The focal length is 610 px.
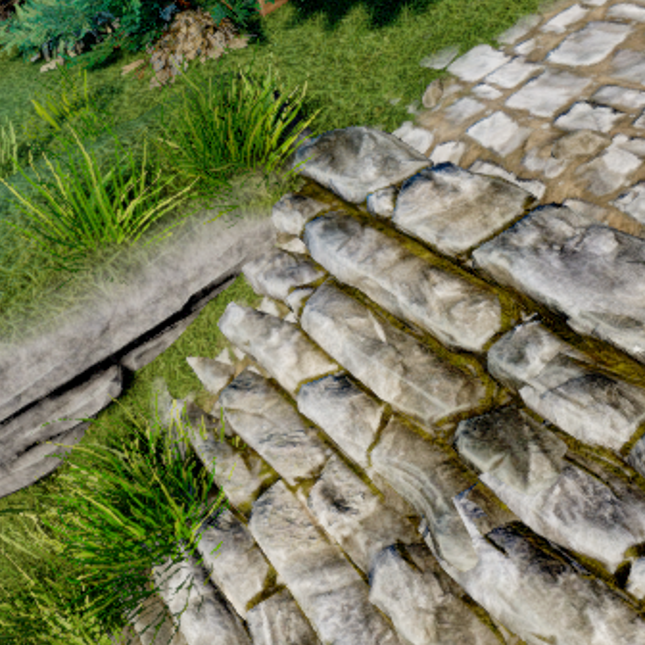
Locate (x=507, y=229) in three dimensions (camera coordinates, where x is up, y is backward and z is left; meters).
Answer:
(0.43, -3.09, -0.83)

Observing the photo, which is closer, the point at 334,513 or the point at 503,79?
the point at 334,513

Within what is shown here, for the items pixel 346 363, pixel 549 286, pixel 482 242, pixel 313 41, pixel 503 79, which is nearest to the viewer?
pixel 549 286

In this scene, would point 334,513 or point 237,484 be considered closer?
point 334,513

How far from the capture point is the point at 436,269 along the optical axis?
130 inches

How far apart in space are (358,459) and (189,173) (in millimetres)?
1949

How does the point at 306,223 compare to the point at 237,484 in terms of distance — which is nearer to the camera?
the point at 237,484

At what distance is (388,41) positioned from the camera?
4559mm

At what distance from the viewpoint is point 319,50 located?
4731mm

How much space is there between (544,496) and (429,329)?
0.91 metres

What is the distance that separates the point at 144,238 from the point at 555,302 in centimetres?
231

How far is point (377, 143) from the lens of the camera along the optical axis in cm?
391

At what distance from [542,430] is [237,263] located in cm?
208

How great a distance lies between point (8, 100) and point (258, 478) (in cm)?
442

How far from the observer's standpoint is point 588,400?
2.59 m

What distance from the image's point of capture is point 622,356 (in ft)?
8.80

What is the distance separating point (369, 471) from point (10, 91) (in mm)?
5068

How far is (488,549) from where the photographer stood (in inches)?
105

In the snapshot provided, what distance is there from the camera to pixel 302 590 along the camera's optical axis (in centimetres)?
309

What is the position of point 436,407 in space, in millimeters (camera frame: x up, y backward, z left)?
(-401, -2983, -499)

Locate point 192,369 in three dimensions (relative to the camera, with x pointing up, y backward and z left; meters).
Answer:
(-0.33, -4.12, 0.91)

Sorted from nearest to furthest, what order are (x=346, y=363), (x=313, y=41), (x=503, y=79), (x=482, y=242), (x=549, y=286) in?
(x=549, y=286), (x=482, y=242), (x=346, y=363), (x=503, y=79), (x=313, y=41)

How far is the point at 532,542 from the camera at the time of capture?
2671mm
